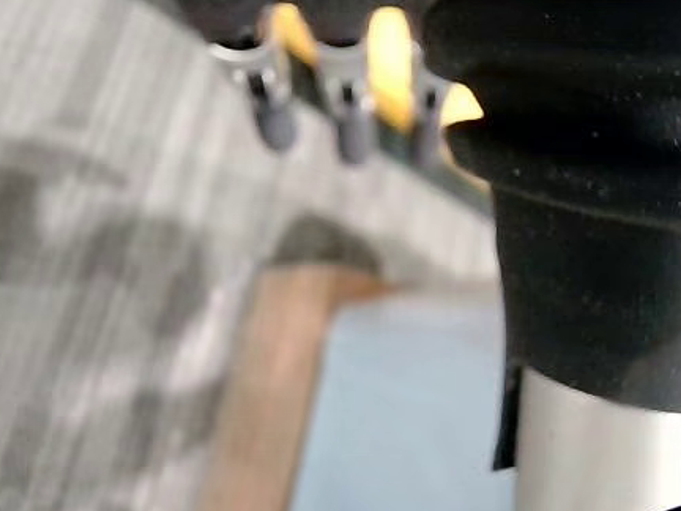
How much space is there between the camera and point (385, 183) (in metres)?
0.792

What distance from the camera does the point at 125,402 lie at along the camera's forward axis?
0.543 metres

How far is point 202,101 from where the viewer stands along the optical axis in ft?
2.002

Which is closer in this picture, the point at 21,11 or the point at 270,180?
the point at 21,11

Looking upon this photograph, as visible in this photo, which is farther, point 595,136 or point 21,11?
point 21,11

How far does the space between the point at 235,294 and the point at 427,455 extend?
0.352 meters

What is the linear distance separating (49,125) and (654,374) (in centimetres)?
59.4

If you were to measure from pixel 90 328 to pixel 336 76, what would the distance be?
49.0 centimetres

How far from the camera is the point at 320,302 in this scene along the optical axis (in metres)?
0.514

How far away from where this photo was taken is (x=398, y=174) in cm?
80.8

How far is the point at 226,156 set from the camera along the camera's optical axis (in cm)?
62.6

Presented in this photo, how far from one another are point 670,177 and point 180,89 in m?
0.626

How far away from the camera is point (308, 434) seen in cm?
47.5

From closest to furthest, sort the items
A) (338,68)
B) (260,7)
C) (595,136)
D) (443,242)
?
(595,136), (260,7), (338,68), (443,242)

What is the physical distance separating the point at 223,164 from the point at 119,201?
5.26 inches

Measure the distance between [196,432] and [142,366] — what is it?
0.348ft

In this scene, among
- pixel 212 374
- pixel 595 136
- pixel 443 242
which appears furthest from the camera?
pixel 443 242

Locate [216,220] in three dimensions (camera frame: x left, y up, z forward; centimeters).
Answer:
(15.5, 4.5, 61.4)

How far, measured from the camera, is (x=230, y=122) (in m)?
0.631

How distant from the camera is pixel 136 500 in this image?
0.545m

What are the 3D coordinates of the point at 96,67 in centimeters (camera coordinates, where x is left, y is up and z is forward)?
(26.7, 20.8, 54.3)

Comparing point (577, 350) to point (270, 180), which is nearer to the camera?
point (577, 350)

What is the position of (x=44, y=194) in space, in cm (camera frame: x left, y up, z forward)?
(30.4, 6.3, 51.2)
